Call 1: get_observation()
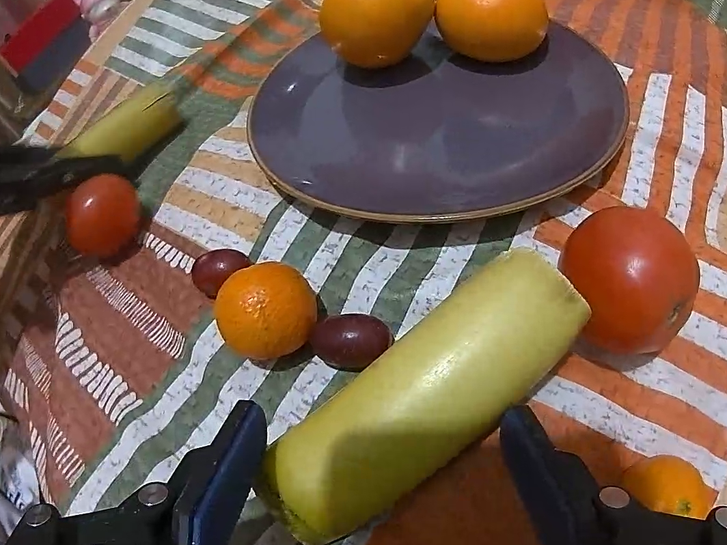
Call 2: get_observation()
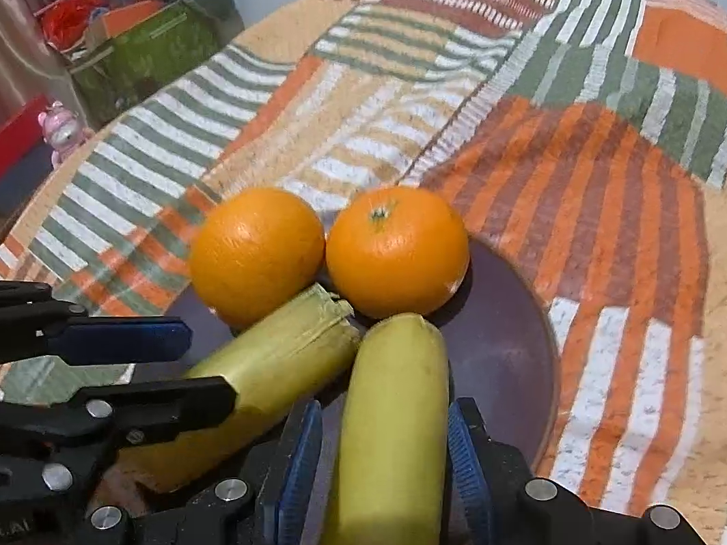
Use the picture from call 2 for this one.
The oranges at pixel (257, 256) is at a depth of 6 inches.
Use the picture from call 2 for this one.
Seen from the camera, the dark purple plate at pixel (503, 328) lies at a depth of 7 inches.
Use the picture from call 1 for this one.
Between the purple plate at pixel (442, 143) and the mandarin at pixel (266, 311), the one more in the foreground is the mandarin.
